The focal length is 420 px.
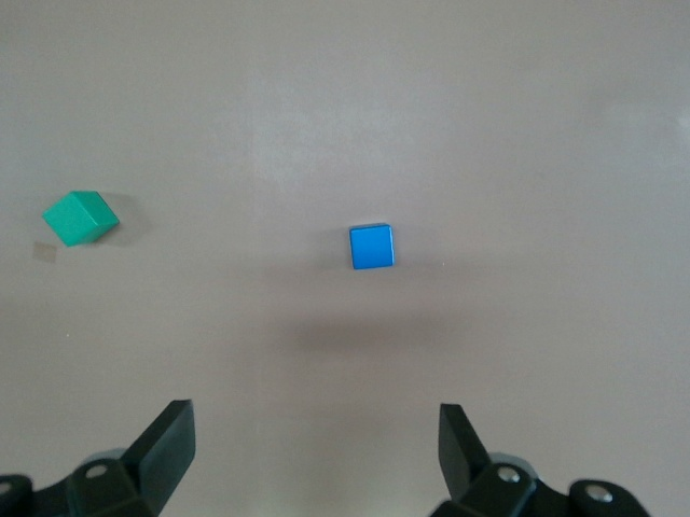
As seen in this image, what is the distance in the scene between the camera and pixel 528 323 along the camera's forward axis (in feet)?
1.86

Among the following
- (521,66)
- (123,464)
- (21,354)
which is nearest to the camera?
(123,464)

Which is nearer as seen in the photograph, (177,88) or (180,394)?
(177,88)

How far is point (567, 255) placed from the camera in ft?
1.81

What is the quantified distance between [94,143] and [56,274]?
181 millimetres

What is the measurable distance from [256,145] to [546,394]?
52.2cm

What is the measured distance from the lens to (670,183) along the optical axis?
0.54m

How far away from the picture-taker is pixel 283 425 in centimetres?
59.0

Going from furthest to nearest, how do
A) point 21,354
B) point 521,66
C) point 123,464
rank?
point 21,354 > point 521,66 > point 123,464

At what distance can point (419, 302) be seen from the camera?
56.1 centimetres

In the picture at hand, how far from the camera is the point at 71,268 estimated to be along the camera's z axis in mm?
550

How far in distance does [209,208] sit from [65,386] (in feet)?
1.08

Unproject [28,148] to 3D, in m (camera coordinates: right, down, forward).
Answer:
(-0.404, -0.142, 0.523)

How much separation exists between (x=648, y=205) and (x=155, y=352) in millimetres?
689

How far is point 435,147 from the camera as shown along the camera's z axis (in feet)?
1.73

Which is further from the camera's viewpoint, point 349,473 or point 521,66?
point 349,473

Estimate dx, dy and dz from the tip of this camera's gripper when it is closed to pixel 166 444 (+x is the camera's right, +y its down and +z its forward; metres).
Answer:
(-0.045, -0.003, -0.037)

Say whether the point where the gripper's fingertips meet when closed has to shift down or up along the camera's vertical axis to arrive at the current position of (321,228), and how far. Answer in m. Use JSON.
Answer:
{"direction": "up", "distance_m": 0.100}

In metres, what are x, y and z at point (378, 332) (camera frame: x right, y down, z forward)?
(0.042, 0.098, 0.568)

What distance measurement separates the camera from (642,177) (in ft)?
1.76

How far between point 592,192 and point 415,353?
315mm

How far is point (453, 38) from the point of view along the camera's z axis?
50.6 centimetres

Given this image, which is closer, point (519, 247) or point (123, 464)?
point (123, 464)

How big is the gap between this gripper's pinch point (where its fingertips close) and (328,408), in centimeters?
44.8

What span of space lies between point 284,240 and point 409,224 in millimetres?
164

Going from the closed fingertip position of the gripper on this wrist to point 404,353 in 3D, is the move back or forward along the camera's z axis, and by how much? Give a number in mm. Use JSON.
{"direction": "forward", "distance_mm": 409}

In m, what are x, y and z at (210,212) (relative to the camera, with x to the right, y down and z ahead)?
(-0.177, -0.061, 0.539)
